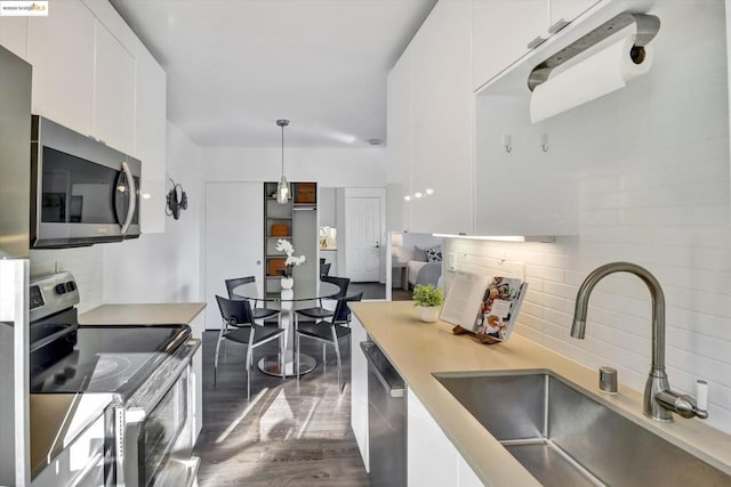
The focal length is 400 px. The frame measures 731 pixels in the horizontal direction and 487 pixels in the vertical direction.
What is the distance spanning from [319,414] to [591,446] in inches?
82.1

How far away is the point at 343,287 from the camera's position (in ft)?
13.9

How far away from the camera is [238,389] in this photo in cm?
330

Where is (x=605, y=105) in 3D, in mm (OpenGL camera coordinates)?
(773, 444, -1281)

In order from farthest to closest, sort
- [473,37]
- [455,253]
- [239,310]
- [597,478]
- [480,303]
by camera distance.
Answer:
[239,310] > [455,253] > [480,303] > [473,37] > [597,478]

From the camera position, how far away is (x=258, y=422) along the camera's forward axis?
275 cm

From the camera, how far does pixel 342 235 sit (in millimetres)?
6039

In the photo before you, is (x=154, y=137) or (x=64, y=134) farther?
(x=154, y=137)

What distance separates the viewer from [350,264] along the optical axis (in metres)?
6.21

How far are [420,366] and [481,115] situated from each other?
913mm

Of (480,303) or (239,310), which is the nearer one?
(480,303)

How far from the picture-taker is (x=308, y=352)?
168 inches

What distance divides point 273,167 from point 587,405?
473 centimetres

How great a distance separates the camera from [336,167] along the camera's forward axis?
5312 mm

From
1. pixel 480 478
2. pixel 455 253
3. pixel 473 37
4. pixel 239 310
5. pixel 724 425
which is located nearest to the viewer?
pixel 480 478

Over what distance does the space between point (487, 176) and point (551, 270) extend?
1.49ft

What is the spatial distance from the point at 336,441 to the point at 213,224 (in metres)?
3.57

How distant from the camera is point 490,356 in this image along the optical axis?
1.48 meters

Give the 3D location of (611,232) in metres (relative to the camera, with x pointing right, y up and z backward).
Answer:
(0.78, 0.04, -1.26)

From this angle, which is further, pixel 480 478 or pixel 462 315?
pixel 462 315

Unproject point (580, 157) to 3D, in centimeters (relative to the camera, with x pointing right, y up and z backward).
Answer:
(75, 30, -140)

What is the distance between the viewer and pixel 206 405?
3.01m

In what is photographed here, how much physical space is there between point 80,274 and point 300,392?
1806 millimetres
